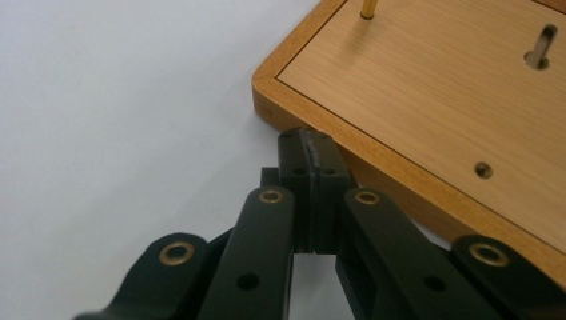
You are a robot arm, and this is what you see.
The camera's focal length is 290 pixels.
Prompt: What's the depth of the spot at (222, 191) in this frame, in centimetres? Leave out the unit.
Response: 11.4

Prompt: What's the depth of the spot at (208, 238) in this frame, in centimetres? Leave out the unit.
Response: 10.6

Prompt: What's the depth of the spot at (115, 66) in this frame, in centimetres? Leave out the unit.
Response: 13.6

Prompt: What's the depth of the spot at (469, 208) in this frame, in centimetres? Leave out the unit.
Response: 9.6

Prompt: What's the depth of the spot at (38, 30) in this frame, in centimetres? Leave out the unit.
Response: 14.3

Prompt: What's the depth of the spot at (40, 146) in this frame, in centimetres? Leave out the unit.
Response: 11.9

